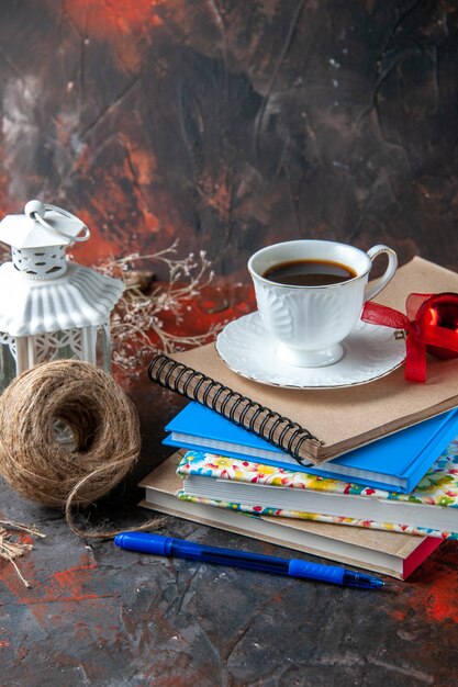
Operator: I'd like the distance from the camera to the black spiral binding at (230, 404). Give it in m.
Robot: approximately 0.951 metres
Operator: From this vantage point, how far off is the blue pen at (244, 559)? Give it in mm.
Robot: approximately 916 millimetres
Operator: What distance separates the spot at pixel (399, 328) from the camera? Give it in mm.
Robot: approximately 1006 millimetres
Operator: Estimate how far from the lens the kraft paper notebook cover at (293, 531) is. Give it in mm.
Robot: approximately 931 millimetres
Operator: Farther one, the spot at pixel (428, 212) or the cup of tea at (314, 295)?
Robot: the spot at pixel (428, 212)
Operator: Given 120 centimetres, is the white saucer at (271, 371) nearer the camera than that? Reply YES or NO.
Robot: YES
